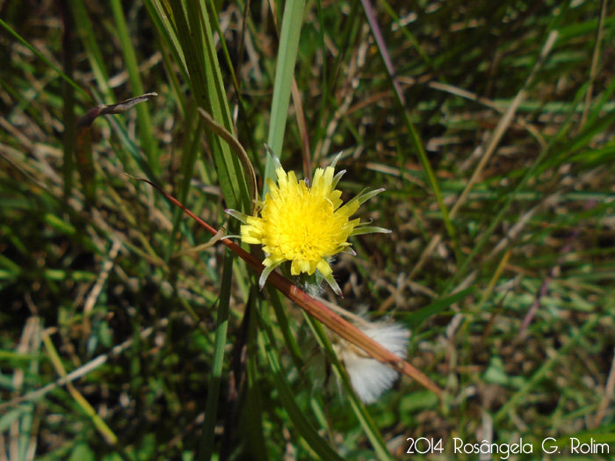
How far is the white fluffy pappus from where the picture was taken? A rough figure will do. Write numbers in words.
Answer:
eleven centimetres
